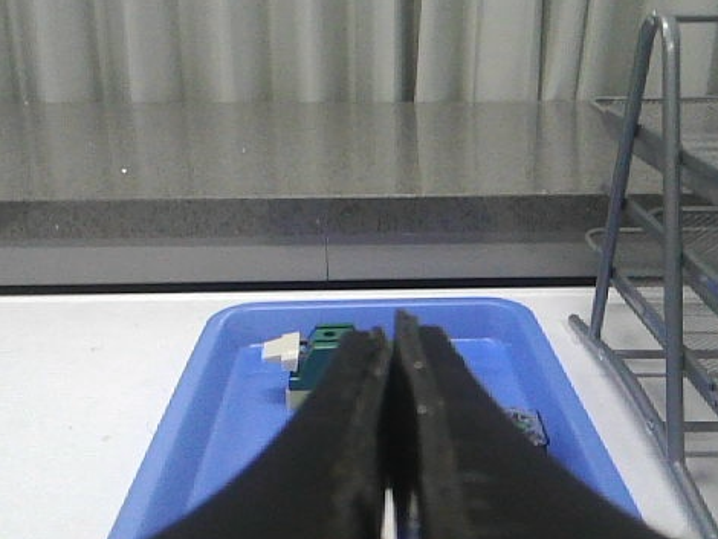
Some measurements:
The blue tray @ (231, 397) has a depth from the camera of 549 millimeters.
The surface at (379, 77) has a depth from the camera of 1246 millimeters.
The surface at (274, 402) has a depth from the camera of 541 millimeters.
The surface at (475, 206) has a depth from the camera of 705 millimeters.
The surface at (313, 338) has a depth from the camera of 532 millimeters.
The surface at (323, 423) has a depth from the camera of 90 millimeters.
